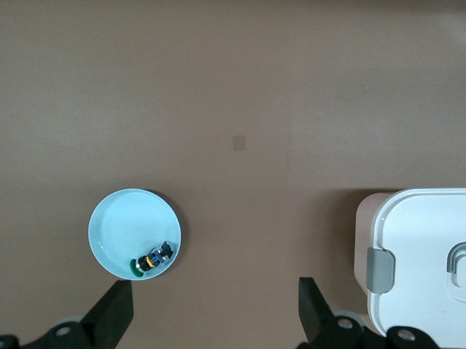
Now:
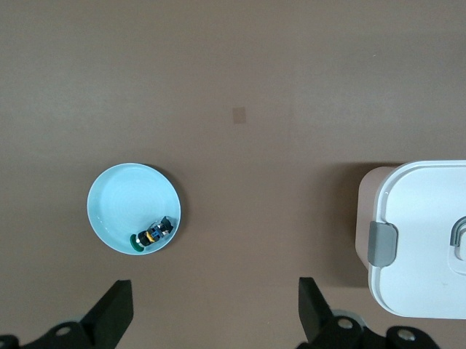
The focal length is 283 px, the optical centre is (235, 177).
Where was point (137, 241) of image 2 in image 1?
[137, 266]
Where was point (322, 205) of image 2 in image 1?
[320, 230]
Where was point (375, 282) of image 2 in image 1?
[374, 309]
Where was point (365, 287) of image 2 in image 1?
[365, 314]
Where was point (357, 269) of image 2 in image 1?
[357, 295]
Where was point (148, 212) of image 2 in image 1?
[149, 237]
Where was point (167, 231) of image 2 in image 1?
[167, 256]
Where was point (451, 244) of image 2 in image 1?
[448, 271]
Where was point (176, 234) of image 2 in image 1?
[176, 259]
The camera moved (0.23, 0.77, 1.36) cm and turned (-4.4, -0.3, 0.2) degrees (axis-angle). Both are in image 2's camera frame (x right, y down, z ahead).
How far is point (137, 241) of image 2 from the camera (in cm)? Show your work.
In image 1: (137, 266)
Lens distortion: small
With the camera's turn undone = (137, 266) rotated by (4.4, 0.3, -0.2) degrees = (141, 243)
Parallax in x = 141 - 137 = 4 px, too small to triangulate
Depth ~ 53.5 cm
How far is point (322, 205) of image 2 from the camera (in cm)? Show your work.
In image 1: (320, 230)
Lens distortion: small
With the camera's turn undone = (320, 230) rotated by (4.4, 0.3, -0.2) degrees = (321, 208)
Parallax in y = 208 - 205 = 3 px, too small to triangulate
Depth ~ 55.0 cm
